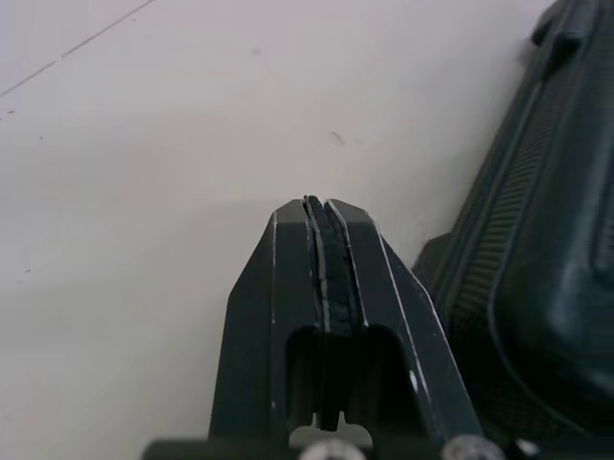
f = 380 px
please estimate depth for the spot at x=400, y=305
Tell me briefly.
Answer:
The range from the camera to the spot at x=400, y=305 is 6.0 cm.
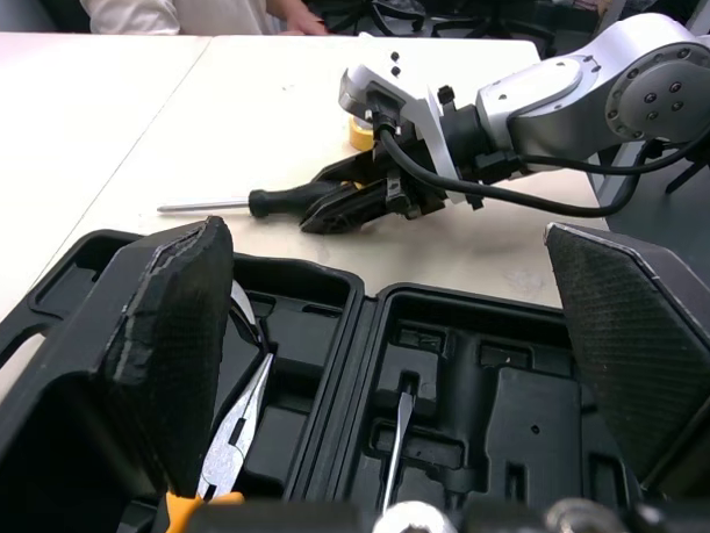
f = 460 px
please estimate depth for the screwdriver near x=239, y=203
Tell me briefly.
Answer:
The range from the camera to the screwdriver near x=239, y=203 is 38.0 cm.
